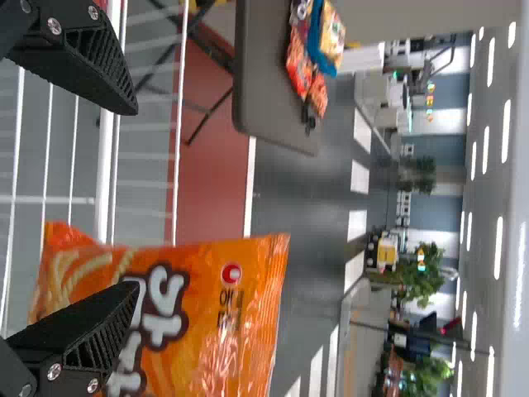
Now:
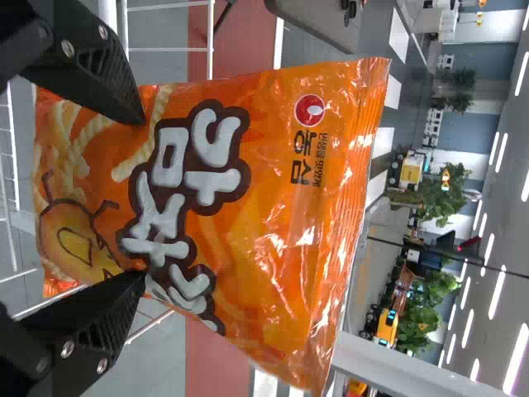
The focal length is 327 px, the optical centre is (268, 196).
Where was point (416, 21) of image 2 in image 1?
[375, 118]
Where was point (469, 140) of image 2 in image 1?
[439, 219]
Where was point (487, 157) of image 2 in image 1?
[457, 235]
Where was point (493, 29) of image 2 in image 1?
[442, 124]
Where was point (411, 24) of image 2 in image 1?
[371, 120]
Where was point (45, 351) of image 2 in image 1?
on the gripper
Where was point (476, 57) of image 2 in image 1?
[432, 147]
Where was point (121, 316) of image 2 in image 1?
on the gripper
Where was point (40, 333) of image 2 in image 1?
on the gripper
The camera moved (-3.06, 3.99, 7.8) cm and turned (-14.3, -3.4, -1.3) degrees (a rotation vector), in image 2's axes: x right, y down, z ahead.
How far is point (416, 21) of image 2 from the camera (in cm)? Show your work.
In image 1: (375, 118)
Lens distortion: small
Without the rotation = (375, 118) rotated by (14.3, 3.4, 1.3) degrees = (412, 24)
Shift in x = 412 − 416 = -4 px, too small to triangulate
Depth by eye ≈ 563.9 cm
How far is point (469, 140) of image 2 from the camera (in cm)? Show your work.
In image 1: (439, 219)
Lens distortion: small
Without the rotation = (439, 219) rotated by (14.3, 3.4, 1.3) degrees = (467, 140)
Shift in x = 467 − 469 = -2 px, too small to triangulate
Depth by eye ≈ 671.3 cm
